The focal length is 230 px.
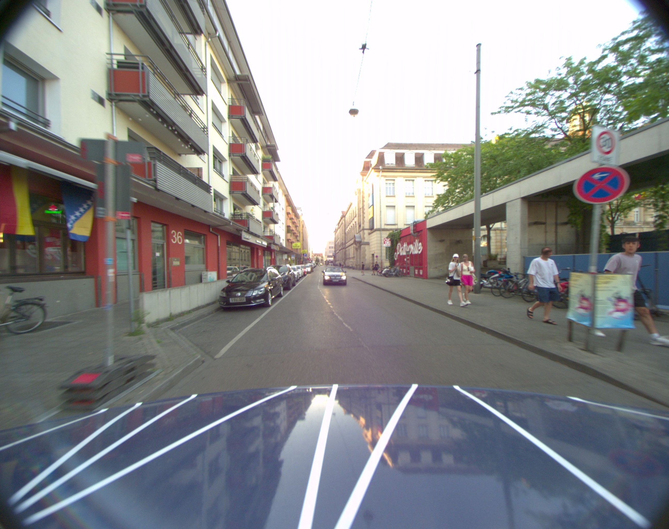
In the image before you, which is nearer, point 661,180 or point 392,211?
point 661,180

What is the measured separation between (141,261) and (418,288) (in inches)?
525

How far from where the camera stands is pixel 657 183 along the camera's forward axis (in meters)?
7.38

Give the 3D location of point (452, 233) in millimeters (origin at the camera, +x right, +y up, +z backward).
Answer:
(9679, 2749, -19501)

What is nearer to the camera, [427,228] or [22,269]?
[22,269]

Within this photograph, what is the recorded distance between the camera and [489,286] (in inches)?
428

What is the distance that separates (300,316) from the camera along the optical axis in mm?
7670

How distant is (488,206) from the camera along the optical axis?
12.3 metres

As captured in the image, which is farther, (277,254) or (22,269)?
(277,254)

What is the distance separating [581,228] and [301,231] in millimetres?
68173

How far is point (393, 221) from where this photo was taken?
4035cm

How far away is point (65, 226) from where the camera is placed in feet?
19.2

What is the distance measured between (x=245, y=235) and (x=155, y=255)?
7.66m

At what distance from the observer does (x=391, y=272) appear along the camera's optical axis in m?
24.6

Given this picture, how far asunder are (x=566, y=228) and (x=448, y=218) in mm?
6188

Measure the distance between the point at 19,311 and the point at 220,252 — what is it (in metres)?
10.9

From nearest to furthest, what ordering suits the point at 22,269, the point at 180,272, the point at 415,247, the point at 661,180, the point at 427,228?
the point at 22,269, the point at 661,180, the point at 180,272, the point at 427,228, the point at 415,247

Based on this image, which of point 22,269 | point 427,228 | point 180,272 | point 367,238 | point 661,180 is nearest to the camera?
point 22,269

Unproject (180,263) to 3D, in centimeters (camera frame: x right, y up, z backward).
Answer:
(-741, 19, -1120)

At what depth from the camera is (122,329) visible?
5.62 metres

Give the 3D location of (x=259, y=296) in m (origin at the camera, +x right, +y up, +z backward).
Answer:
(-2.71, -1.04, -8.30)

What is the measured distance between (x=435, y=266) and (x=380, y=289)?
7.47m

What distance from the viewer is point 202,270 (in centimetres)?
1343
